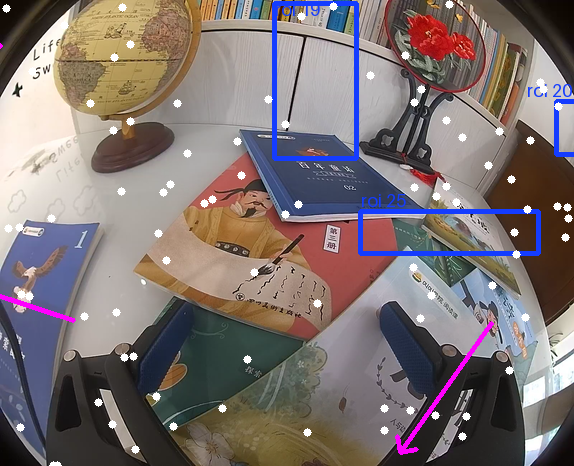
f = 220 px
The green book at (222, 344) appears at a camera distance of 100 mm.
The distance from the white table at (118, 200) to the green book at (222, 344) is 184 mm.
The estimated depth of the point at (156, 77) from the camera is 160 mm.
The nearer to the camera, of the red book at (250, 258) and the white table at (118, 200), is the red book.
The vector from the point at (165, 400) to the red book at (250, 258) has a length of 97 mm.
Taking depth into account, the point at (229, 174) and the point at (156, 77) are 148 mm apart.
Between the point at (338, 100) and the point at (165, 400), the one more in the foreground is the point at (165, 400).
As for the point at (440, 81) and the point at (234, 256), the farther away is the point at (440, 81).
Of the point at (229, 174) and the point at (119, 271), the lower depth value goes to the point at (119, 271).
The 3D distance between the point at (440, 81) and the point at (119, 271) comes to 485 mm.
